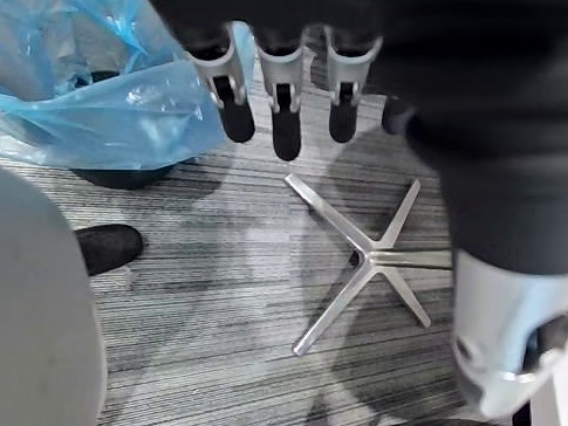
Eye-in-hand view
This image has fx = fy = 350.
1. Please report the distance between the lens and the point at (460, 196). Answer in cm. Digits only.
6
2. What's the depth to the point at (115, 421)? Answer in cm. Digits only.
53
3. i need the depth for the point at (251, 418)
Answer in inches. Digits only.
24
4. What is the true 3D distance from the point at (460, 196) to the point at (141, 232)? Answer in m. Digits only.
0.57
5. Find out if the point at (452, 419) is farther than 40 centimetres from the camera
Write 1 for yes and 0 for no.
1
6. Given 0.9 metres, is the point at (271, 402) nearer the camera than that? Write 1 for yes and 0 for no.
1
